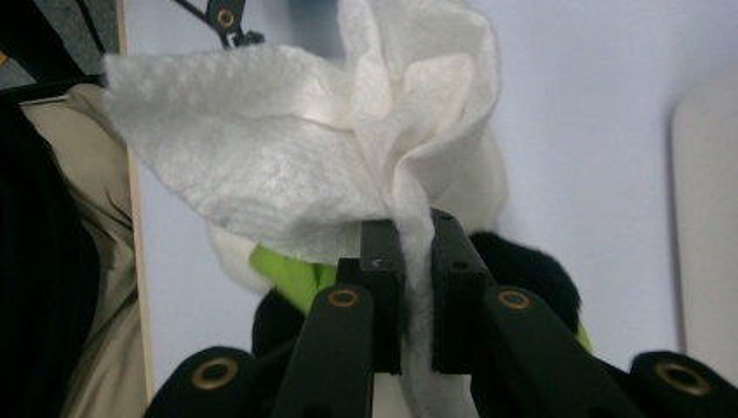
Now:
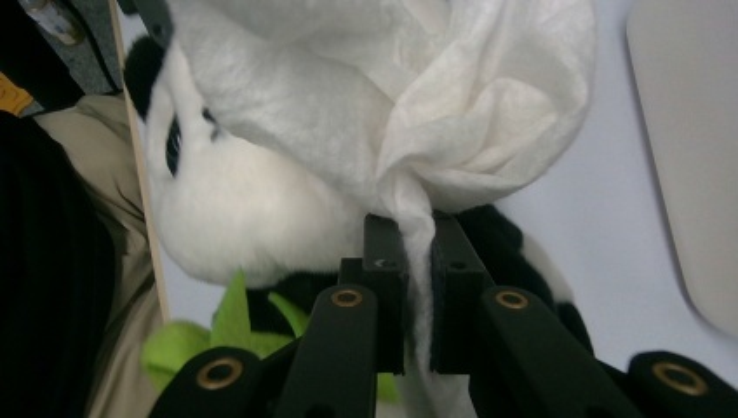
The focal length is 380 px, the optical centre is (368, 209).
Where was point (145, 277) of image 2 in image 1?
[129, 293]
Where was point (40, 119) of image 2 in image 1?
[27, 107]
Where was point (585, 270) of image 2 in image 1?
hidden
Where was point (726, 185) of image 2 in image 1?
out of view
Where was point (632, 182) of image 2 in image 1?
[653, 284]
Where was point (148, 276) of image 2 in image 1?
[133, 292]
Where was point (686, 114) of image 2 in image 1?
[726, 235]
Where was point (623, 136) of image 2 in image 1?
[651, 233]
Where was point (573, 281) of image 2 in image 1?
hidden
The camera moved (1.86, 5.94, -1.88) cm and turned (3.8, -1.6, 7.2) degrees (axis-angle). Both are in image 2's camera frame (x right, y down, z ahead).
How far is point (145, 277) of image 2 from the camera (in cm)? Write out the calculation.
In image 1: (129, 293)
Lens distortion: small
Without the rotation = (129, 293) rotated by (-3.8, 1.6, -7.2) degrees = (153, 347)
Shift in y = 347 - 277 = 70 px
Pixels from centre = 347 - 209 = 138 px
Depth = (focal length * move down - pixels from centre * move ahead) / shift = (380 * 5.94 - 138 * (-1.88)) / 70 = (2257.2 - (-259.44)) / 70 = 2516.64 / 70 = 36.0 cm
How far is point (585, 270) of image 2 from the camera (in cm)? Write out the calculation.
In image 1: hidden, so can't triangulate
Estimated depth ~ 24.0 cm
